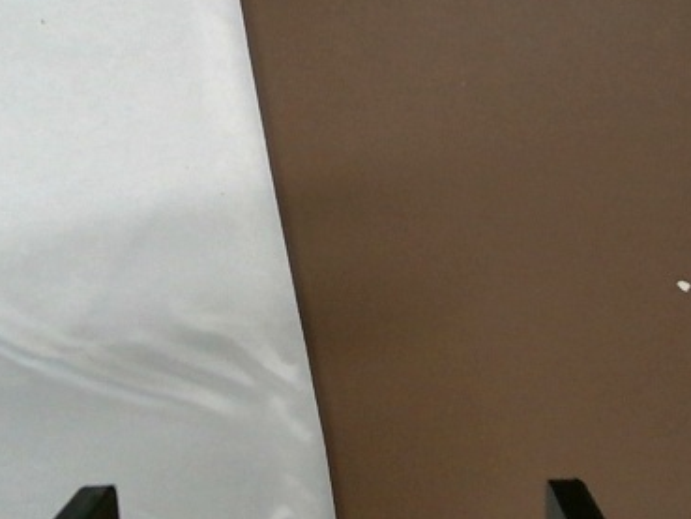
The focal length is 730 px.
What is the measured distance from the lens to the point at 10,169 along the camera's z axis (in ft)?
1.859

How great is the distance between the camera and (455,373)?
58.2 cm

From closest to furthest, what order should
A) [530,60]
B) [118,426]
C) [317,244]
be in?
[530,60] → [317,244] → [118,426]

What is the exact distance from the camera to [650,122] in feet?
1.740

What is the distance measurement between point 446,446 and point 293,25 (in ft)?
1.162

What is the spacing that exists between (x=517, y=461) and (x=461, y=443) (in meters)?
0.049

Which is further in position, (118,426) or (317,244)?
(118,426)

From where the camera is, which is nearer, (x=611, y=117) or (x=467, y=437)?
(x=611, y=117)

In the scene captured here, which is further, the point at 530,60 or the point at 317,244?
the point at 317,244

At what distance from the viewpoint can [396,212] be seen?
55.7 centimetres

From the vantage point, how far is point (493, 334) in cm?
57.3

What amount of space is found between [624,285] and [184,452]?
379 millimetres

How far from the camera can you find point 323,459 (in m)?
0.601

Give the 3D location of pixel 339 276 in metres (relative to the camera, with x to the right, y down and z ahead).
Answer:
(-0.004, 0.013, 0.571)

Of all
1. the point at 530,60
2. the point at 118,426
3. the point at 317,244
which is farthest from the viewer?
the point at 118,426

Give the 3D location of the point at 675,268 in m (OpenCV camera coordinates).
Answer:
(0.258, 0.007, 0.553)

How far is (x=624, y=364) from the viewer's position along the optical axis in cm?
57.2

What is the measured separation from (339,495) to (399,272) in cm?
19.6

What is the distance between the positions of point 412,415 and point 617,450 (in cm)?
17.0

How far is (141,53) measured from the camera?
54.2 cm

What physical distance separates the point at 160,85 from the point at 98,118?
5.5 cm

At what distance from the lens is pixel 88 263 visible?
1.899 feet

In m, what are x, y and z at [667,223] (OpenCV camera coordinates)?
(0.249, -0.028, 0.546)
